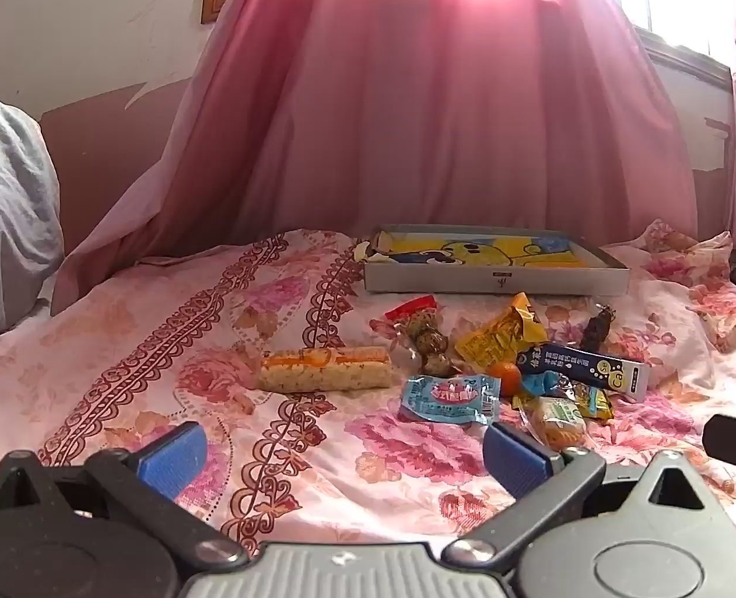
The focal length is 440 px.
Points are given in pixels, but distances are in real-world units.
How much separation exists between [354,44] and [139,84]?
53.3 centimetres

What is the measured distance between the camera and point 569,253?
687 millimetres

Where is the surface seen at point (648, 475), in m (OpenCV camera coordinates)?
(0.061, 0.037, 0.073)

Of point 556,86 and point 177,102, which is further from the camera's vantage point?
point 177,102

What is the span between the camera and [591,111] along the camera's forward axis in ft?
2.445

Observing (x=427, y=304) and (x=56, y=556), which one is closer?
(x=56, y=556)

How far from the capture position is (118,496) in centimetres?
6.7

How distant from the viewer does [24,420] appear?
28.8 cm

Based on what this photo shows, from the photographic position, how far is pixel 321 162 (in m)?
0.765

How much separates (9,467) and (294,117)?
0.727m

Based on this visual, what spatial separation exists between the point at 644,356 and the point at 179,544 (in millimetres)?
534

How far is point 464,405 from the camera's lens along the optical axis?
1.244 ft

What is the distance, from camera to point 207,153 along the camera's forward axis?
26.44 inches

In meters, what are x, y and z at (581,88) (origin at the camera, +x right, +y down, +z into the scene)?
(0.448, -0.442, 0.746)

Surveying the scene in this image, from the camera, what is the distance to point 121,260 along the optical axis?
0.643m

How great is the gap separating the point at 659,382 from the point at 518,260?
0.295 m

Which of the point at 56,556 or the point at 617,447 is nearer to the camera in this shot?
the point at 56,556

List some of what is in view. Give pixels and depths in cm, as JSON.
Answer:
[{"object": "shallow white box", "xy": [493, 280], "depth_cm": 50.7}, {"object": "long rice-cracker bar", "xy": [324, 368], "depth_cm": 40.0}, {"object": "blue packet", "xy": [450, 397], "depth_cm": 38.7}, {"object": "yellow bag", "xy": [499, 334], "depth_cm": 46.1}]
